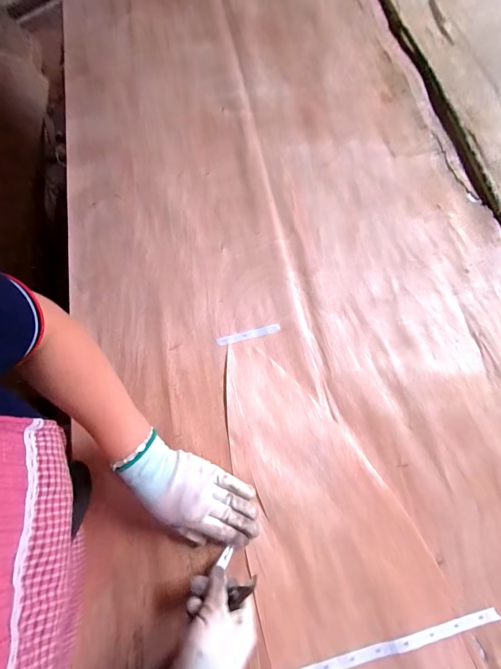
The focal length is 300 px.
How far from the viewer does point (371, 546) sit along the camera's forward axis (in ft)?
1.302

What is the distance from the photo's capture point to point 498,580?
0.394m

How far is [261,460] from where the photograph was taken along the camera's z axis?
427mm

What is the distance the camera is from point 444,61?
2.215ft

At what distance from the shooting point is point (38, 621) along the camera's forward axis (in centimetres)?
21.3

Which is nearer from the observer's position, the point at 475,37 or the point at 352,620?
the point at 352,620

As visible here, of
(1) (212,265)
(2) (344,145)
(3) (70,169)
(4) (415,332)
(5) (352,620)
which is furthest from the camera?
(3) (70,169)

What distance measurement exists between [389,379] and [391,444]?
0.093 meters

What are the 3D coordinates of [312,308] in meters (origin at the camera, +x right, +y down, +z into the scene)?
(0.101, -0.043, 0.495)

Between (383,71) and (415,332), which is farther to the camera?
(383,71)

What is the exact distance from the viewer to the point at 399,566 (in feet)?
1.284

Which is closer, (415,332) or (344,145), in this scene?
(415,332)

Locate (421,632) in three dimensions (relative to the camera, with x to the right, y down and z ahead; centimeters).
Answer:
(21.0, 36.5, 37.3)

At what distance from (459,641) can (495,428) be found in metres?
0.267

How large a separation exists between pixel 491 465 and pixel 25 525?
1.775 ft

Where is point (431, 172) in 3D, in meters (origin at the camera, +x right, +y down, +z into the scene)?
(0.352, -0.315, 0.591)

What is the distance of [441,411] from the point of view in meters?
0.448

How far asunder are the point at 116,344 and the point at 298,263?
1.122 ft

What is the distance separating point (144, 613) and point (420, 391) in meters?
0.482

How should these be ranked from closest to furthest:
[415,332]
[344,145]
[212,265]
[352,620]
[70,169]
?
[352,620] → [415,332] → [212,265] → [344,145] → [70,169]

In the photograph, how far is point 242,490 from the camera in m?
0.406

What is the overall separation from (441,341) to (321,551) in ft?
1.147

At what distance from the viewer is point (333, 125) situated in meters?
0.621
